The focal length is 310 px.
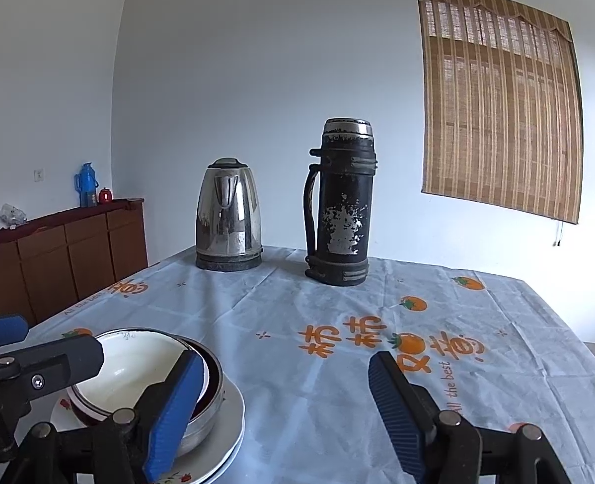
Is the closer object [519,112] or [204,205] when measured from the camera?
[204,205]

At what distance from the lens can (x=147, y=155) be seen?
2252 millimetres

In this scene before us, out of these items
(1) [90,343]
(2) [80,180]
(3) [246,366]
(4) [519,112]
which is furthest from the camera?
(2) [80,180]

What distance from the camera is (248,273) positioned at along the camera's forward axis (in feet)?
2.145

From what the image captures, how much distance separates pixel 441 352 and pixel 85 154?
111.22 inches

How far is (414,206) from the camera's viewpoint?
69.52 inches

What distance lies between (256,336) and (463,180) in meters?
1.726

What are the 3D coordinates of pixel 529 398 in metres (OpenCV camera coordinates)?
(0.298, 0.184, 0.263)

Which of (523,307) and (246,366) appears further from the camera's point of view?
(523,307)

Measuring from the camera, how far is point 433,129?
1.647 m

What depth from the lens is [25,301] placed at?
1.318 meters

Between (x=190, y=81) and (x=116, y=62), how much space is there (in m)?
1.042

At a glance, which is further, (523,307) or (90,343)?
(523,307)

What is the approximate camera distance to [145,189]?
2332 millimetres

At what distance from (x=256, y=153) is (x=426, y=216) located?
3.803 feet

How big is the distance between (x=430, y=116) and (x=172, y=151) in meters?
1.843

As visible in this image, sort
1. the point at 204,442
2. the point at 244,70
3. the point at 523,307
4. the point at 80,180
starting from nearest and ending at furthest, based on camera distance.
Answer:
the point at 204,442 < the point at 523,307 < the point at 244,70 < the point at 80,180

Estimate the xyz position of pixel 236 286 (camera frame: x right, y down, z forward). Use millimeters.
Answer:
(-117, 86, 576)

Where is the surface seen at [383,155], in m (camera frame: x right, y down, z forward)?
(0.518, -0.529, 1.745)

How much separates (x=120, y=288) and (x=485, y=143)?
6.415ft

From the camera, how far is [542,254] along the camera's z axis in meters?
1.528

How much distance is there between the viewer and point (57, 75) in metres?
1.635

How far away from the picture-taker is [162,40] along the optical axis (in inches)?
77.68
